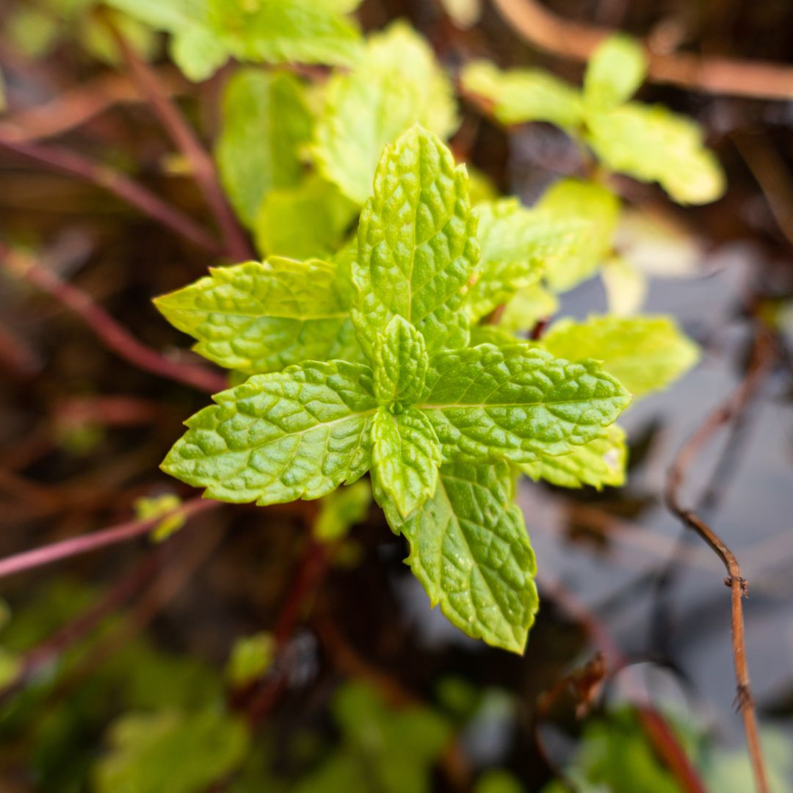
- Pick the farther one: the pale yellow-green leaf at (x=380, y=108) or the green leaf at (x=415, y=244).
- the pale yellow-green leaf
- Is point (x=374, y=241) further away from the camera than point (x=345, y=647)?
- no
- Please compute the straight-line distance between point (x=345, y=647) and the green leaf at (x=415, y=244). A rough figure will do.
- 12 centimeters
- Determine whether point (x=234, y=22) is positioned farther from the camera than point (x=224, y=402).
- yes
